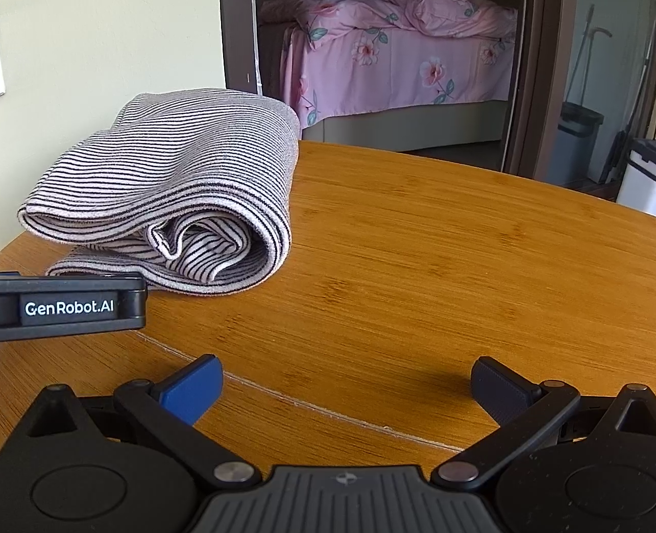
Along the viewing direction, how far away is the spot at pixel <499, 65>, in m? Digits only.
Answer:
1.333
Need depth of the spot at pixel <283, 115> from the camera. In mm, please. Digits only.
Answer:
252
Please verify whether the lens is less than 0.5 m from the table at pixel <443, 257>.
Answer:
yes
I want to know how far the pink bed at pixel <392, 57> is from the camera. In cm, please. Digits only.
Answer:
117.5
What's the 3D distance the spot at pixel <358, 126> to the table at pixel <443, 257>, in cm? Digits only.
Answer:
121.6
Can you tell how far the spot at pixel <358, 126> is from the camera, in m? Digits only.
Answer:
1.318
